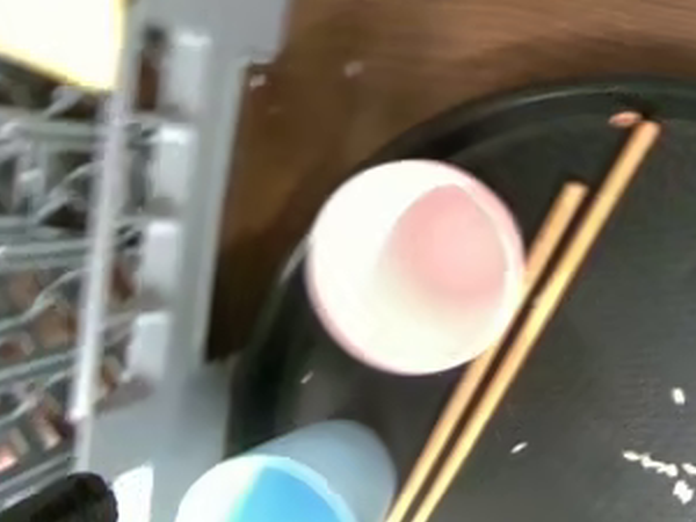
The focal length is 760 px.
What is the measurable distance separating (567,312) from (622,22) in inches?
5.24

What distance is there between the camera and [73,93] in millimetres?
405

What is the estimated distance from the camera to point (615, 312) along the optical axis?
32.7 centimetres

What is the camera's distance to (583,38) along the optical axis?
1.066 feet

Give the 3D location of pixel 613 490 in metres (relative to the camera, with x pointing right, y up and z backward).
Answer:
(0.123, -0.106, -0.335)

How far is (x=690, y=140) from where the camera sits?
0.31 meters

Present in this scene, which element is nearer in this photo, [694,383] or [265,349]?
[694,383]

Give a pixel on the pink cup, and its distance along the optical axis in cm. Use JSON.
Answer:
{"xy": [414, 267], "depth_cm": 31.4}

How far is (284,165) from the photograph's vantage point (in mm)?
380

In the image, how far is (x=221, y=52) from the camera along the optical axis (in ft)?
1.09

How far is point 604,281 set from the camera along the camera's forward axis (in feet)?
1.07

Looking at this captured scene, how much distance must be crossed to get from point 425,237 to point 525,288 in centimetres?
5.4

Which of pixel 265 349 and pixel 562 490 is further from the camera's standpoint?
pixel 265 349

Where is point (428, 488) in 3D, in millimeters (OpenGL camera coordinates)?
(40, -110, -365)

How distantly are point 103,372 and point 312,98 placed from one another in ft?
0.51

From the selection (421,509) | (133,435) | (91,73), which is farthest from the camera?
(421,509)

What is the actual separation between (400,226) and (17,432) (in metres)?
0.26

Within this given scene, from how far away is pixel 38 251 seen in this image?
1.382 ft
